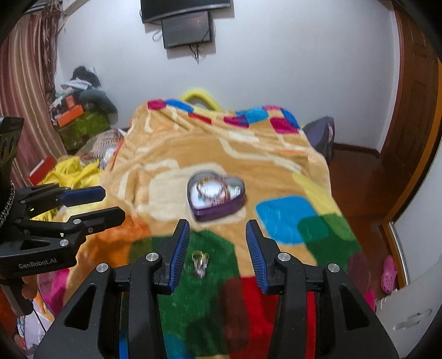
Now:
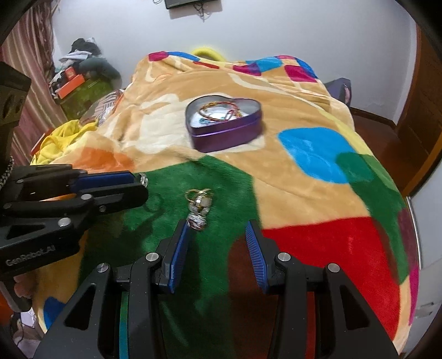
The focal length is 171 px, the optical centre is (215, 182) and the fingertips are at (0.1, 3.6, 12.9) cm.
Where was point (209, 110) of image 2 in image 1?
[204, 185]
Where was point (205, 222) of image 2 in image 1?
[205, 273]
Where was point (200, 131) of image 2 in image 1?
[200, 209]
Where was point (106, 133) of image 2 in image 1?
[119, 193]
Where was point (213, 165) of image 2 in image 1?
[209, 236]
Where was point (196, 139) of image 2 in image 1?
[196, 211]
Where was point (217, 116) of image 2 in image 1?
[211, 193]
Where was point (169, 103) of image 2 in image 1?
[171, 168]
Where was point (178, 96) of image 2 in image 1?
[179, 163]
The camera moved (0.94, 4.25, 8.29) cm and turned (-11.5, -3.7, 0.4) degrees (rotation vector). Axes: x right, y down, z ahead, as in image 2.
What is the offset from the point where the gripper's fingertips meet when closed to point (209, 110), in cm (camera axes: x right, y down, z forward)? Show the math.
Same point in image 1: (204, 185)
Lens distortion: too large to triangulate
Depth ≈ 21.7 cm
Right of the camera ≈ -0.8 cm
Down from the camera ≈ -9.7 cm
Offset = (right, down, depth) - fingertips = (-0.8, -9.7, 21.7) - (0.1, 3.6, 12.9) = (-0.9, -13.3, 8.8) cm
Between the fingers? no
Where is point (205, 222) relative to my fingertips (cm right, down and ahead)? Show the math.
Same point in image 1: (205, 273)
Lens distortion: noticeable, but triangulation still works here
Without the rotation = (205, 273) rotated by (11.5, 3.7, -0.4) degrees = (217, 233)
Shift in x = 217 - 205 = 12 px
Pixels from centre = 217 - 215 = 2 px
Depth = (focal length * move right - pixels from centre * move ahead) / shift = (171 * 0.94 - 2 * 8.29) / 12 = (160.74 - 16.58) / 12 = 144.16 / 12 = 12.0 cm
Right of the camera = (x - centre x) * depth / focal length = (205 - 215) * 12.0 / 171 = -0.7 cm
Down from the camera = (y - centre y) * depth / focal length = (222 - 182) * 12.0 / 171 = 2.8 cm
Offset = (right, down, depth) - fingertips = (-0.7, 2.8, 12.0) - (0.1, 3.6, 12.9) = (-0.8, -0.8, -0.9) cm
Between the fingers? maybe
